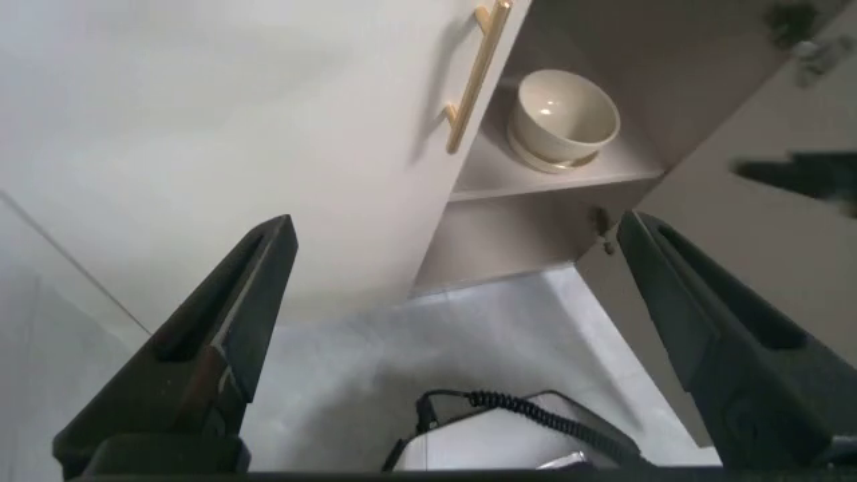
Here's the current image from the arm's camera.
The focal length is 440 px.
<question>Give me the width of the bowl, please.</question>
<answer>0.137 metres, roughly.</answer>
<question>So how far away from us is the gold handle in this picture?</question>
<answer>0.297 metres from the camera.</answer>
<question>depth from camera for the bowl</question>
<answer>It's 0.655 metres away.</answer>
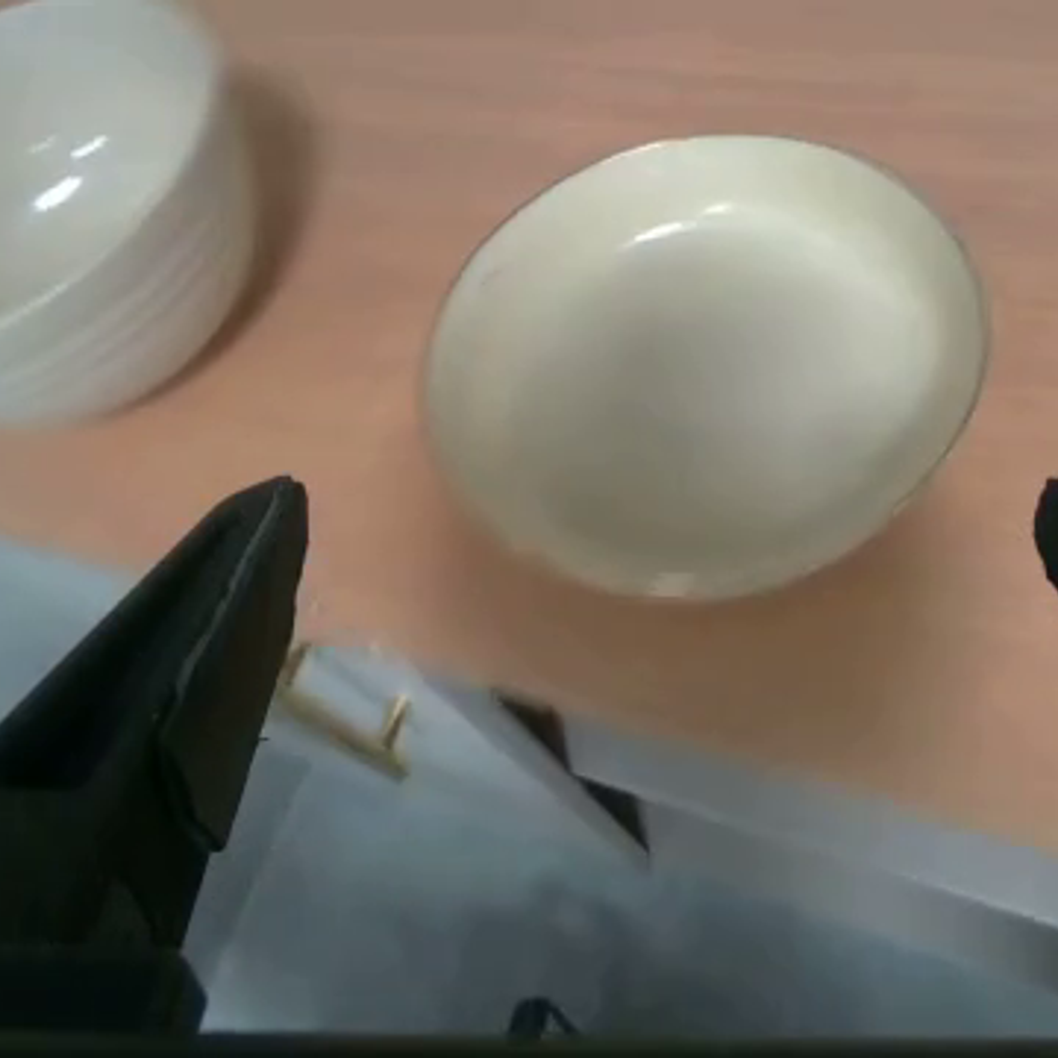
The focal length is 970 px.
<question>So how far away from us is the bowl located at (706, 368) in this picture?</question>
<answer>0.275 metres from the camera.</answer>
